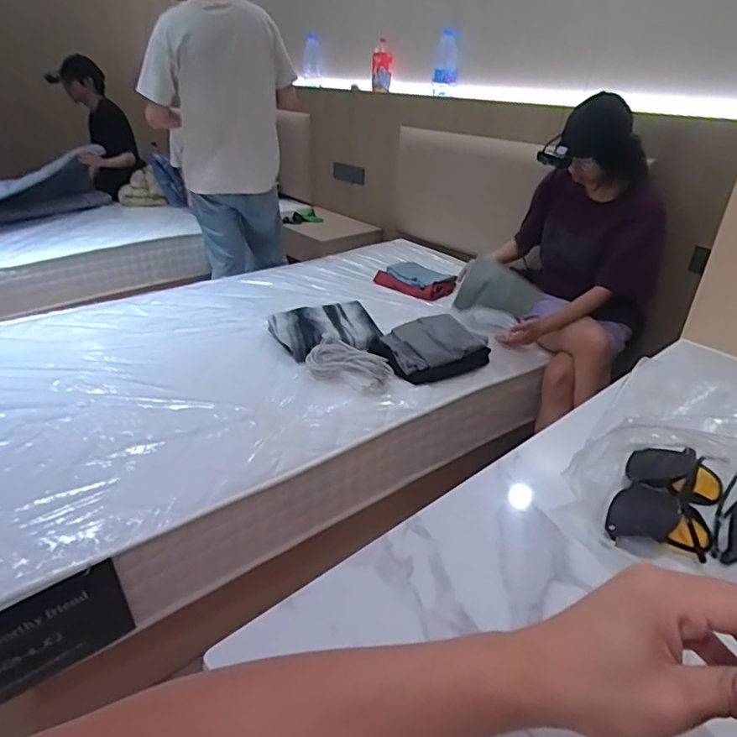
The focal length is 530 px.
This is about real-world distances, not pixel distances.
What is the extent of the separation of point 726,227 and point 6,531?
4.199 feet

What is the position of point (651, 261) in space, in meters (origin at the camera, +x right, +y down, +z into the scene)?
(0.935, -0.353, 1.735)

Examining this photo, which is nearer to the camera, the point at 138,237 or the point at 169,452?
the point at 169,452

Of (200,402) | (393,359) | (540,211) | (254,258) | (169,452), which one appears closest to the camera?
(169,452)

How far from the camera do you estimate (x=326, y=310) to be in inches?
67.59

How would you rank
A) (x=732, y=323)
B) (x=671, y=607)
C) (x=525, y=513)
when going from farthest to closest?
(x=732, y=323)
(x=525, y=513)
(x=671, y=607)

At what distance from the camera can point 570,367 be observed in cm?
163.9

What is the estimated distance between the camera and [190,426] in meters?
1.246

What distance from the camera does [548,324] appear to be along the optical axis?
1.669 meters

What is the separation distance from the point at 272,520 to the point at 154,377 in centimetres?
57.7

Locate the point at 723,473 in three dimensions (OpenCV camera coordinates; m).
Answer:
(0.354, 0.105, 0.524)

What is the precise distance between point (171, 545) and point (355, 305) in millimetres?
957

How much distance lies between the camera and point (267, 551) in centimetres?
124.2

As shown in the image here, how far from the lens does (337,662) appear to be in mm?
301

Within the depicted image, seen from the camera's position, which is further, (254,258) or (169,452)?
(254,258)

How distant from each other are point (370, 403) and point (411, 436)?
0.147 m

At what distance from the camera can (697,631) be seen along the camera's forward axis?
9.97 inches

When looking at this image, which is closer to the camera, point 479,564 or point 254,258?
point 479,564

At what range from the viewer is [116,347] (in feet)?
5.355

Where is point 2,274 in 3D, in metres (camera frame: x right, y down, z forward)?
(-1.641, -0.419, 2.354)

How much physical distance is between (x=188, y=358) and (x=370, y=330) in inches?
22.13

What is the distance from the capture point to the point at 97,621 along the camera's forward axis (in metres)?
0.991

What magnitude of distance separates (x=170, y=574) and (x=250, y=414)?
1.345 feet
